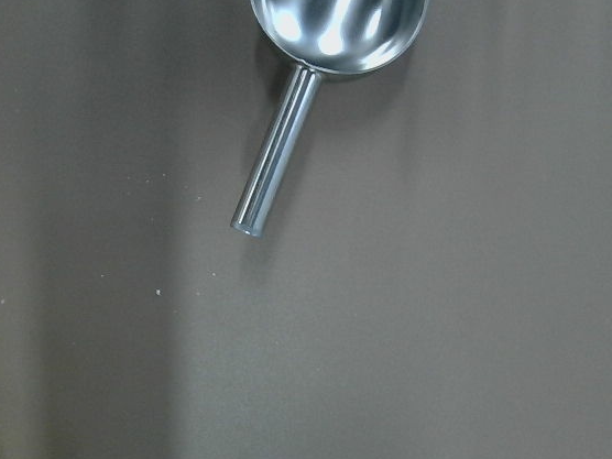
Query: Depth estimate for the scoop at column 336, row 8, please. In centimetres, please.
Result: 29.2 cm from the camera.
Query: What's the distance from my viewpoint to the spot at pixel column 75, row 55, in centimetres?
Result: About 30.9 cm from the camera.
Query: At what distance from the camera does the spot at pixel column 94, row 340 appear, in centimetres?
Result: It's roughly 33.5 cm from the lens.
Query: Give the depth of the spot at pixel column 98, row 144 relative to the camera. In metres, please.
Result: I'd estimate 0.317 m.
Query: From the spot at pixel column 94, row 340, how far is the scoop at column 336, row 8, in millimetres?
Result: ~258 mm
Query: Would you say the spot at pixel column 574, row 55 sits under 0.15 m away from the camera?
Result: Nope
